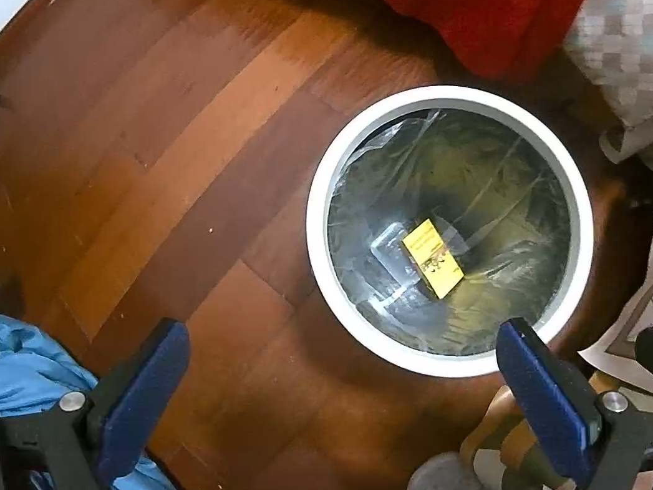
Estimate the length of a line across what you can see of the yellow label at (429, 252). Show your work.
Physical span: about 10.2 cm
Endpoints: (414, 228), (452, 289)
Span in pixels = sqrt((452 - 414)^2 + (289 - 228)^2) = 72 px
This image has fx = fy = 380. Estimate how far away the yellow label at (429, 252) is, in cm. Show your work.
Distance = focal length * physical span / span in pixels = 380 * 10.2 / 72 = 53.8 cm
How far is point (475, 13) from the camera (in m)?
0.483
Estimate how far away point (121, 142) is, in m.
0.653
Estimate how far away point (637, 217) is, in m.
0.557
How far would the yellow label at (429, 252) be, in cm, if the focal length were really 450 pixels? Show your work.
Distance = focal length * physical span / span in pixels = 450 * 10.2 / 72 = 63.8 cm
